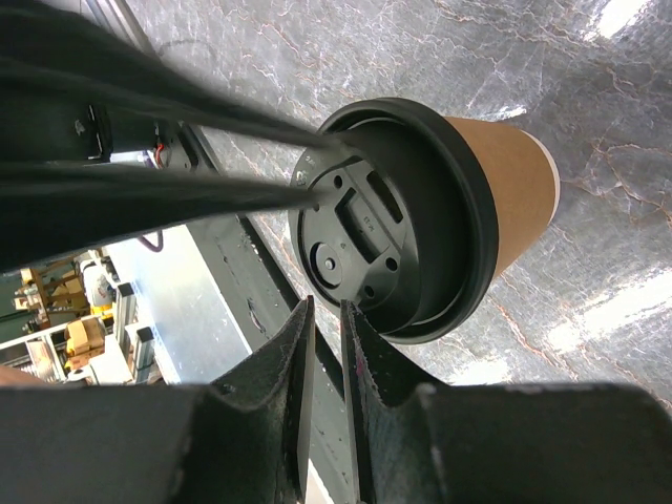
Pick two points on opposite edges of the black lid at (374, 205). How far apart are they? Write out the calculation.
Physical size: about 7.4 cm
Endpoints: (298, 165), (493, 269)
Size in pixels = sqrt((493 - 298)^2 + (269 - 165)^2) = 221 px
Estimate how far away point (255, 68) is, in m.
0.334
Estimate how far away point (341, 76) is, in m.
0.265
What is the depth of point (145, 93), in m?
0.079
